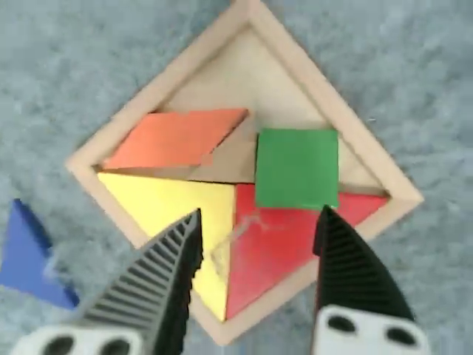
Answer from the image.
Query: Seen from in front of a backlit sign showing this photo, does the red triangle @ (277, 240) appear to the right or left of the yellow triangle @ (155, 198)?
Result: Right
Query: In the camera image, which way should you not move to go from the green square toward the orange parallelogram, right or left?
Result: Right
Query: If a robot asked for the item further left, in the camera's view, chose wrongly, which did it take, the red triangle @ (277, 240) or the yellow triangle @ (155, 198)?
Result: The red triangle
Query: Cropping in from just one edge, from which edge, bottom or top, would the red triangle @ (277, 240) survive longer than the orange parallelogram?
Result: Top
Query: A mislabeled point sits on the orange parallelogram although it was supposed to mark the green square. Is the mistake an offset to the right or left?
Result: Left
